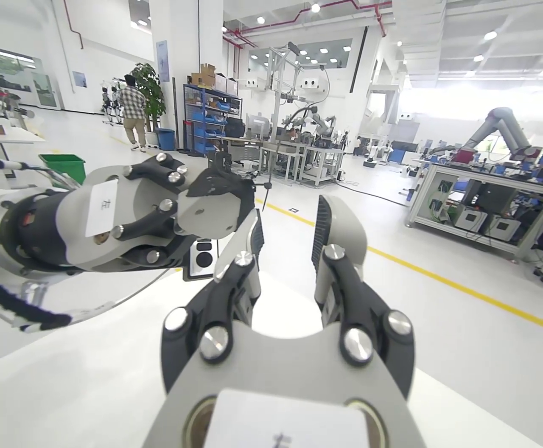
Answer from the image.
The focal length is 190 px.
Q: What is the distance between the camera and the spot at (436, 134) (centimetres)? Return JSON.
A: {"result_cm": 574.1}
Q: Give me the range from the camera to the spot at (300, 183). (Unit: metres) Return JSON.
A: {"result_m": 4.098}
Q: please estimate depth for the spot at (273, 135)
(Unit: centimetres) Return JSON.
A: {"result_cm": 430.2}
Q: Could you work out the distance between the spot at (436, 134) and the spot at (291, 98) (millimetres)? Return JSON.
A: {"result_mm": 4692}
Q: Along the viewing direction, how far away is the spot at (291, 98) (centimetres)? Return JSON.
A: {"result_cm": 419.9}
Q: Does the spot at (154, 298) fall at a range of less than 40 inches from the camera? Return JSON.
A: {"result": true}
